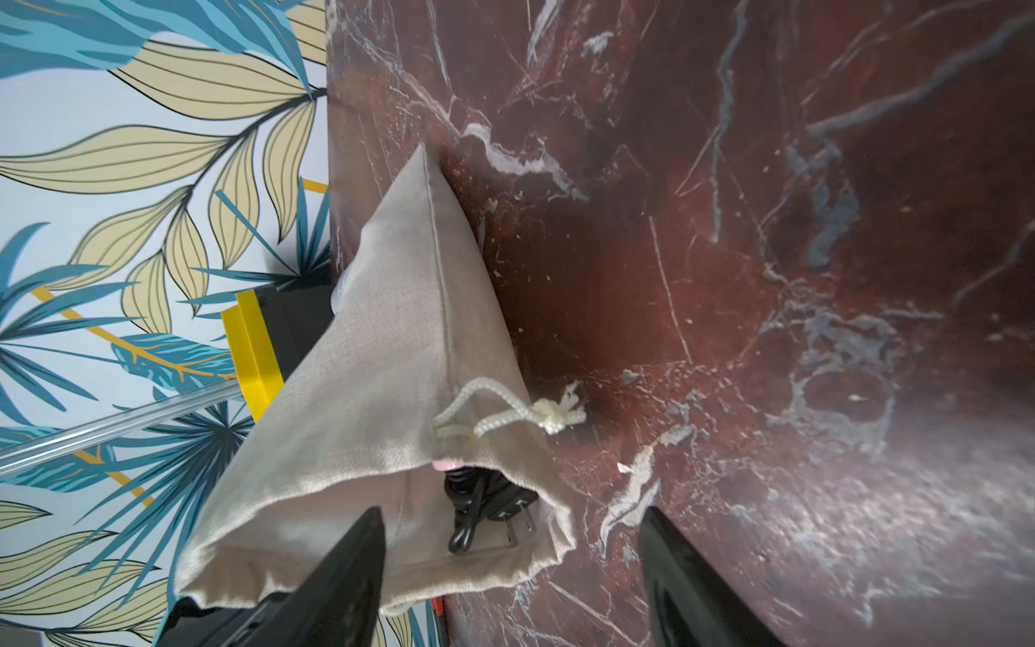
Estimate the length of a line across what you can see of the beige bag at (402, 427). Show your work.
Actual span ≈ 14.1 cm
Endpoints: (298, 368), (571, 524)
Apparent span = √((571 − 298)² + (524 − 368)²) = 314 px
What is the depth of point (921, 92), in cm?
8.9
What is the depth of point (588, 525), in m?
0.244
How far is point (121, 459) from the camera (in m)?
0.742
